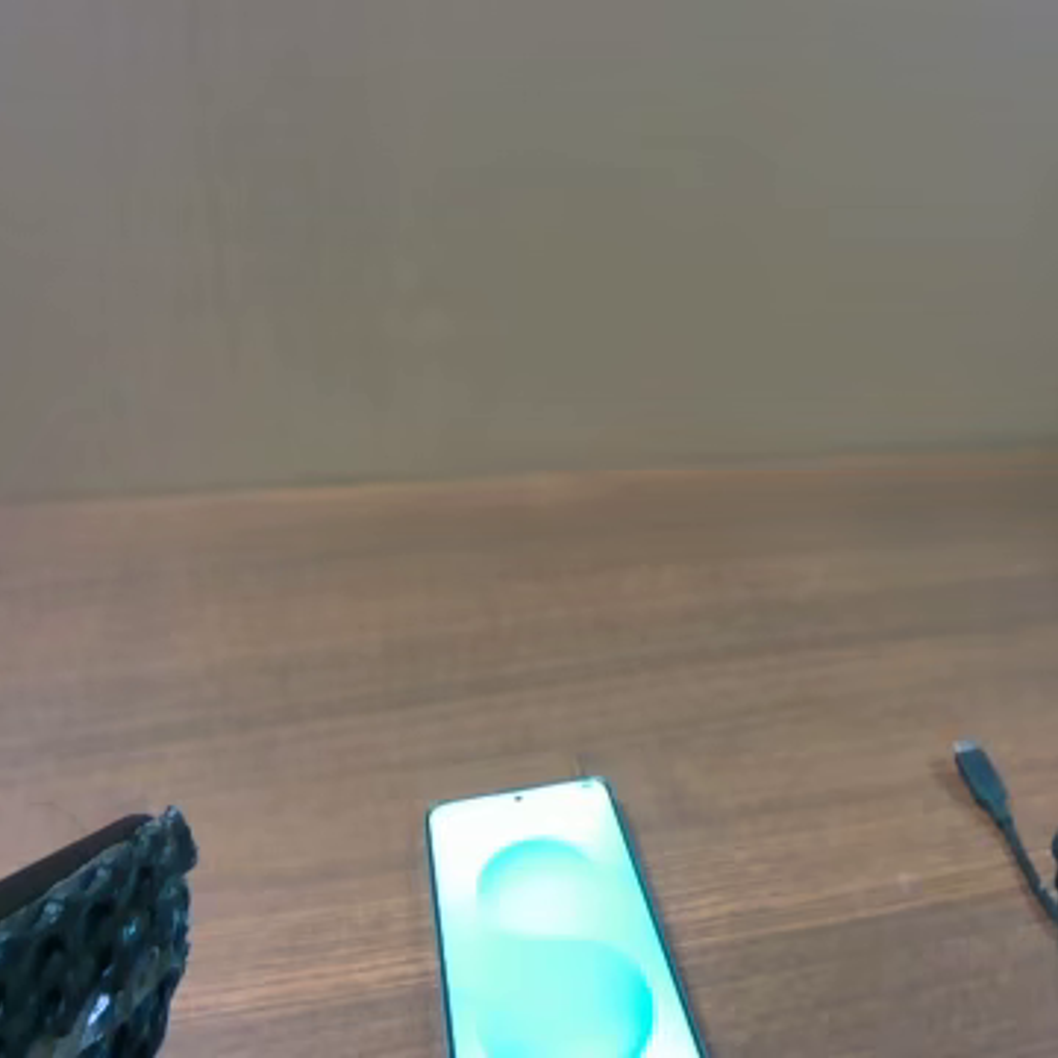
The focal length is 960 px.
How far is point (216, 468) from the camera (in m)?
0.58
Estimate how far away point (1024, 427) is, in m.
0.71
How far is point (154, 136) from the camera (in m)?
0.49
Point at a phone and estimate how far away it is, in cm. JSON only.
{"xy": [553, 944], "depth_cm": 29.8}
